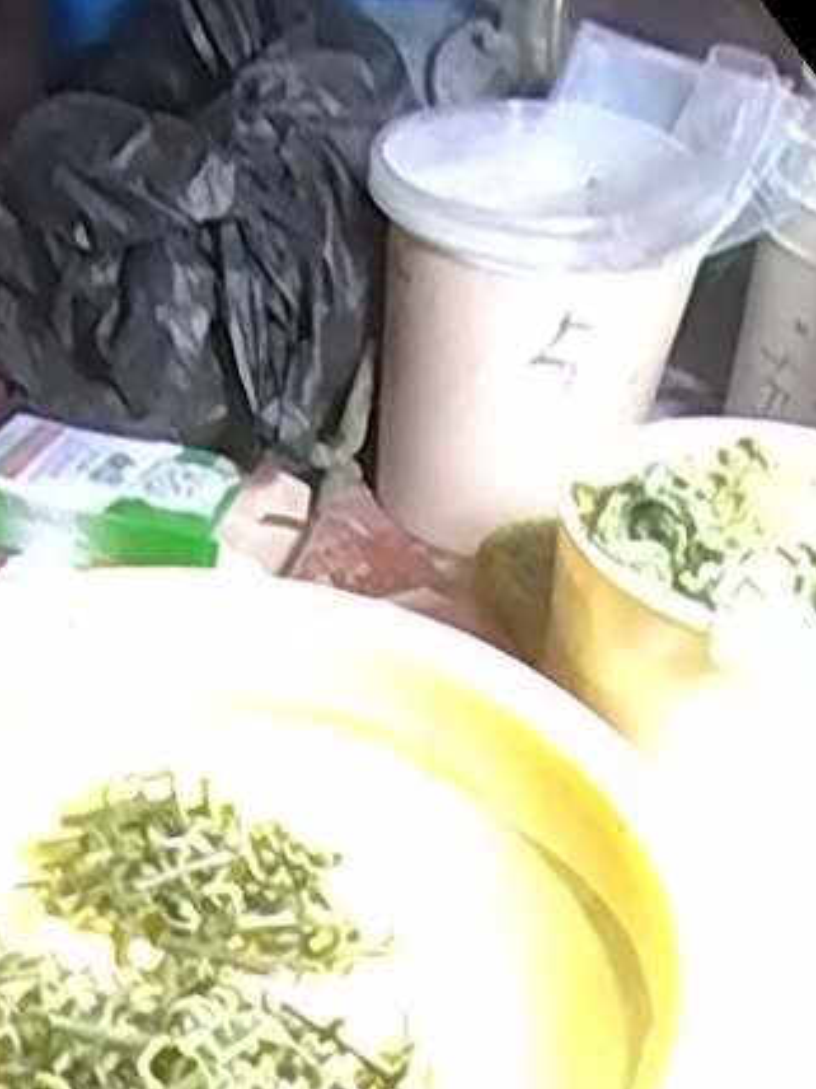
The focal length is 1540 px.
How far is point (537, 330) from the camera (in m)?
0.529
